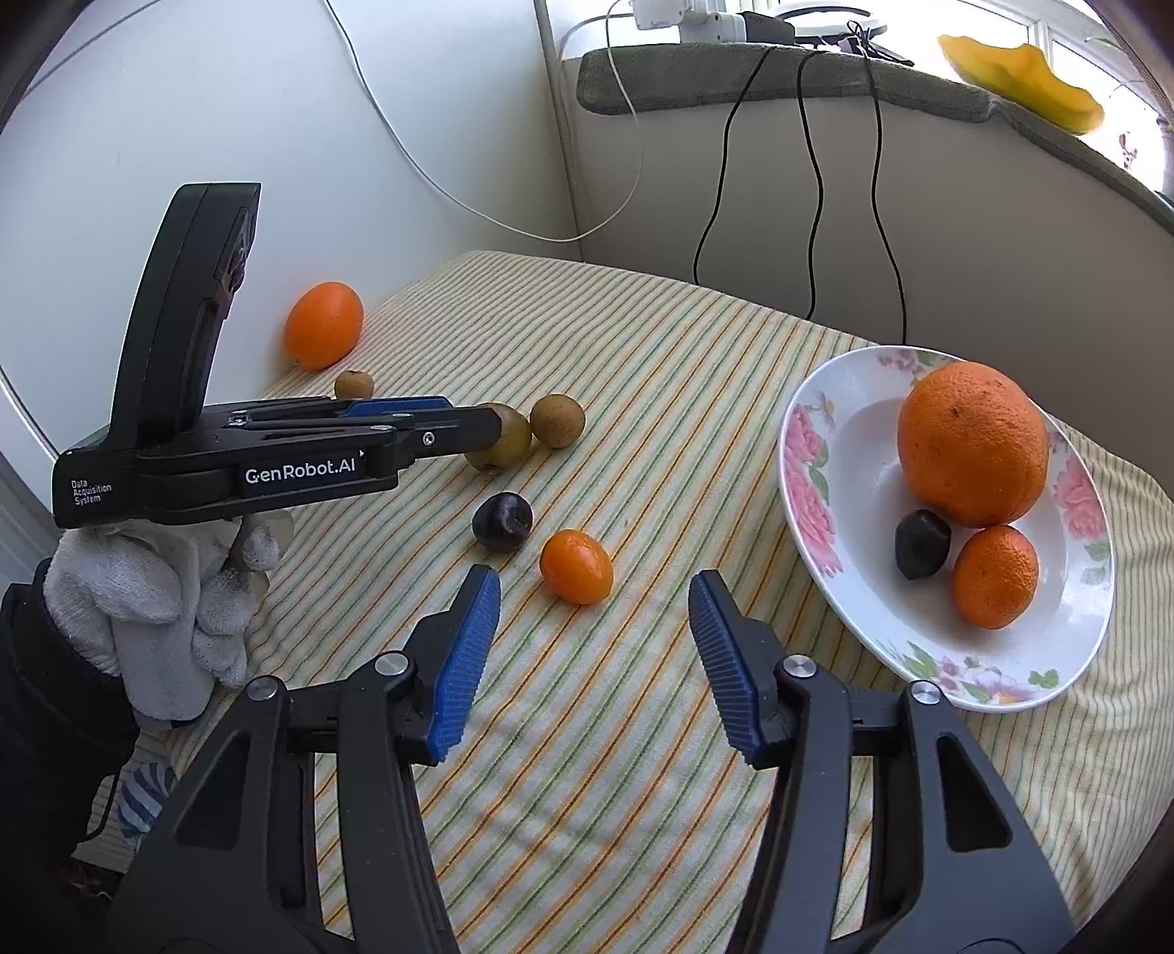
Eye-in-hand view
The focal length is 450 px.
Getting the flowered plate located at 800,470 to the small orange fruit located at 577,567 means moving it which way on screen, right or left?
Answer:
left
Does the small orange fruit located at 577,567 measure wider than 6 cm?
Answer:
nope
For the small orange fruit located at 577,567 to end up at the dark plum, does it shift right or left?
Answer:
right
